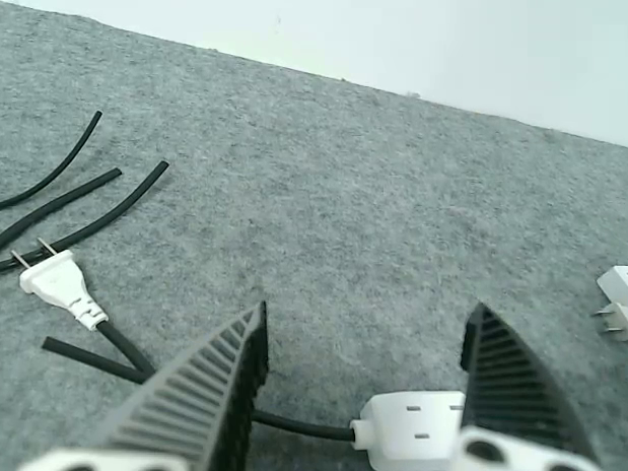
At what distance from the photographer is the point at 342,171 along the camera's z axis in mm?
342

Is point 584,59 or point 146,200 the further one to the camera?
point 584,59

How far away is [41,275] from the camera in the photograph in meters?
0.20

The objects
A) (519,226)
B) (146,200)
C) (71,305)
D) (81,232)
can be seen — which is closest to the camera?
(71,305)

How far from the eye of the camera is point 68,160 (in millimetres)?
258

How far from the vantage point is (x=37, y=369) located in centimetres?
18.3

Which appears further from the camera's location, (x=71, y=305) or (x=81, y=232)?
(x=81, y=232)

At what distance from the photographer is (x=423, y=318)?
10.32 inches

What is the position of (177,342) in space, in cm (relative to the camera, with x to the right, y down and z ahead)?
(-6.3, 4.9, 21.0)

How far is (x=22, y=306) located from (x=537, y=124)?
488 millimetres

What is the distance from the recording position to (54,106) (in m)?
0.30

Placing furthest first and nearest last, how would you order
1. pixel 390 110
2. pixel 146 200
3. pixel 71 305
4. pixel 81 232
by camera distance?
pixel 390 110
pixel 146 200
pixel 81 232
pixel 71 305

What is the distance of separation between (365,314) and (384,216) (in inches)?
3.46

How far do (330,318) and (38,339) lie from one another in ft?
0.44

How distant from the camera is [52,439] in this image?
16.8 cm

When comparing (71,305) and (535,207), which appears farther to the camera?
(535,207)

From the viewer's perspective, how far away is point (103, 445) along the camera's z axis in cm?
7.6

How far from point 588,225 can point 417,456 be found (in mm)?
289

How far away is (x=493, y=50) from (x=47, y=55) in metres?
0.38

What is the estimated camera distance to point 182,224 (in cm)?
26.0

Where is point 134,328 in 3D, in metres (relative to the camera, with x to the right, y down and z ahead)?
(-0.081, 0.042, 0.208)

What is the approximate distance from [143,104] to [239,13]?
0.13m

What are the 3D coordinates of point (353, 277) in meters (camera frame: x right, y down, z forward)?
(0.023, 0.025, 0.268)
